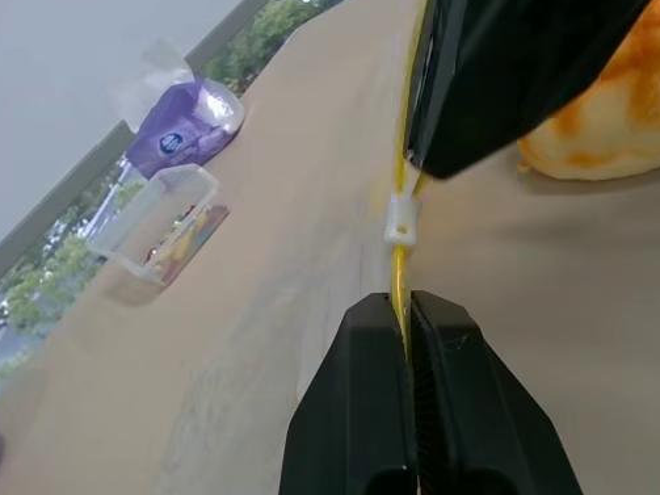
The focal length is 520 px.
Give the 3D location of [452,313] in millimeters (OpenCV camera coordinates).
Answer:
(20, 11, 83)

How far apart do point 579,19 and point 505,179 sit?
142 mm

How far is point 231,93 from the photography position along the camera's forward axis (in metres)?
0.543

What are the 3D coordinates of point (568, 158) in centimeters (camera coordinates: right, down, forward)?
(8.6, -3.2, 18.4)

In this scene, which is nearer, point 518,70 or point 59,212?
point 518,70

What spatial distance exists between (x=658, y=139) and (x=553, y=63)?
4.25 inches

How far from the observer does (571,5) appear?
78mm

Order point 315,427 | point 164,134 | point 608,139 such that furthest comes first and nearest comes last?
point 164,134
point 608,139
point 315,427

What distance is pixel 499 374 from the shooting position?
6.8 centimetres

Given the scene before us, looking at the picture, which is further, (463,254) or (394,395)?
(463,254)

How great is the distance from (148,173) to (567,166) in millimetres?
426

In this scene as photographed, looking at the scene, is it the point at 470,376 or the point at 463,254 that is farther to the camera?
the point at 463,254

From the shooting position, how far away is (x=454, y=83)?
0.277 feet

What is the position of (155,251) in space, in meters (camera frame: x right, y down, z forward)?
(-0.137, 0.003, 0.414)

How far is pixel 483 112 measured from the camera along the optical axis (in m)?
0.086

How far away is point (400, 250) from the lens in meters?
0.107

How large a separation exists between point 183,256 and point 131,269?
3.6 cm

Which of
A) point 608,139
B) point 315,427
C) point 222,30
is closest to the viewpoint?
point 315,427

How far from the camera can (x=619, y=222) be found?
16.5cm

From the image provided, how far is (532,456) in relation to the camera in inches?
2.32

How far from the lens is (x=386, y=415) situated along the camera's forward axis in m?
0.062

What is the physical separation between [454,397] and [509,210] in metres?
0.152

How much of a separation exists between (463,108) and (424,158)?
0.011 metres
